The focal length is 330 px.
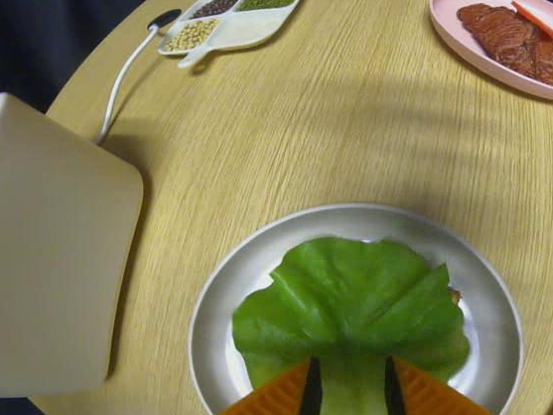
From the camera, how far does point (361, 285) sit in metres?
0.171

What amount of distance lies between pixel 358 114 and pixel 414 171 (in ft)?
0.238

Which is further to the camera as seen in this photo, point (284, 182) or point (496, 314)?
point (284, 182)

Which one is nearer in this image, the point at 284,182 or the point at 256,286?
the point at 256,286

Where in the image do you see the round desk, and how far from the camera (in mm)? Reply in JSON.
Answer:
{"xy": [345, 130], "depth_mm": 246}

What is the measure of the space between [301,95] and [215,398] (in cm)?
28.2

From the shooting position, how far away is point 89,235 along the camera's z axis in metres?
0.212

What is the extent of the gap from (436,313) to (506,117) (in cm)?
19.4

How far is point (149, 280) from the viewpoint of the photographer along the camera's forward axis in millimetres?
254

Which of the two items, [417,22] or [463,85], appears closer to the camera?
[463,85]

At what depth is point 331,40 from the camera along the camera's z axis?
294 millimetres

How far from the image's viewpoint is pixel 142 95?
1.139 feet

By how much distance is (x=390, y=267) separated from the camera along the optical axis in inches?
6.73

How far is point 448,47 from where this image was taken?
25.3 cm

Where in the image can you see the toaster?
(38, 250)

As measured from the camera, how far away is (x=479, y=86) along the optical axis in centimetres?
22.8

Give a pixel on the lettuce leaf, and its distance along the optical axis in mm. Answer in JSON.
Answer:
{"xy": [349, 300], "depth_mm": 169}

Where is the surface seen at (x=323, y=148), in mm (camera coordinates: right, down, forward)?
(34, -52, 245)

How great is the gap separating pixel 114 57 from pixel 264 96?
332 mm

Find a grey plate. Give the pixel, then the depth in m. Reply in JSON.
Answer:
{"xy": [492, 310], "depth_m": 0.152}

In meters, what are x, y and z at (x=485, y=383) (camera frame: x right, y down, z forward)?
(0.124, 0.127, 0.142)
